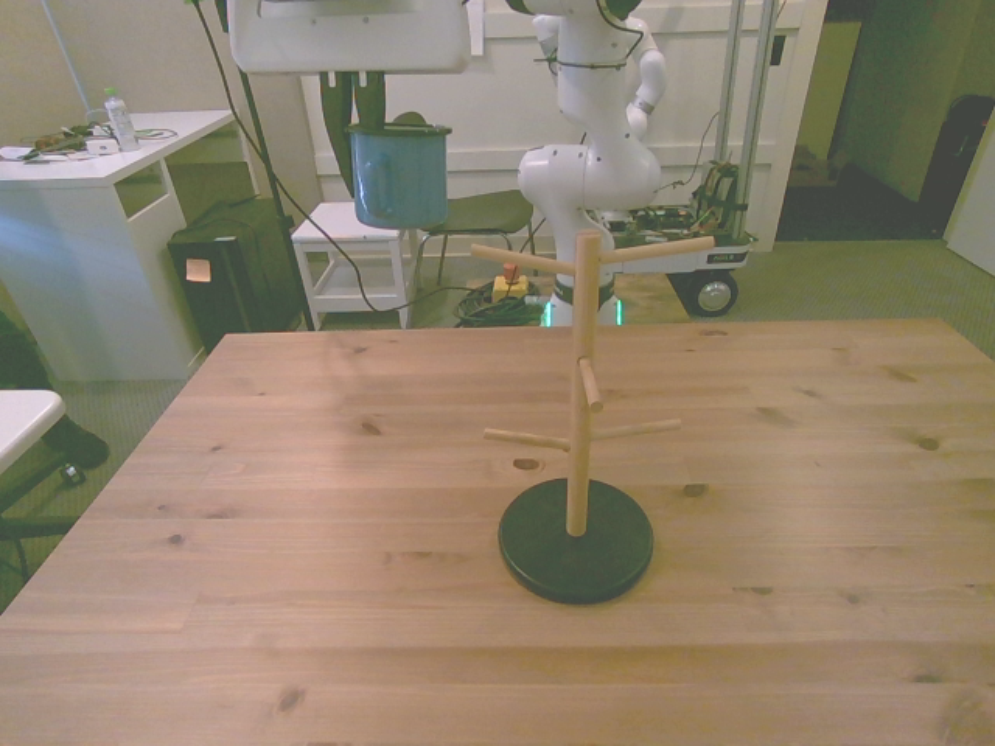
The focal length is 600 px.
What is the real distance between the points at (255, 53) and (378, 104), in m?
0.105
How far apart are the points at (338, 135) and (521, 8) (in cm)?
52.1
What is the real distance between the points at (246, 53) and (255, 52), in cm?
0.9
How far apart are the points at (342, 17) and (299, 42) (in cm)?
4.2
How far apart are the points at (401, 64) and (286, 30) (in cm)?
10.0
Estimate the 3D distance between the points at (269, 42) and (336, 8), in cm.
6.4
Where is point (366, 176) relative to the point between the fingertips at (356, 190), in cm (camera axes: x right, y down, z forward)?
1.0, -1.0, -0.7
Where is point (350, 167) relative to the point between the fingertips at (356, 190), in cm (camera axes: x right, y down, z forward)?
-0.2, -1.6, -1.3
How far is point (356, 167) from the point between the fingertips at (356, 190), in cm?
2.4
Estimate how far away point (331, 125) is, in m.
0.509
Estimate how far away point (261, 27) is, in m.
0.488
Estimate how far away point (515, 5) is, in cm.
87.5
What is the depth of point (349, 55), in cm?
48.0
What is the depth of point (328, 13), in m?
0.474
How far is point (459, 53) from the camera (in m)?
0.464
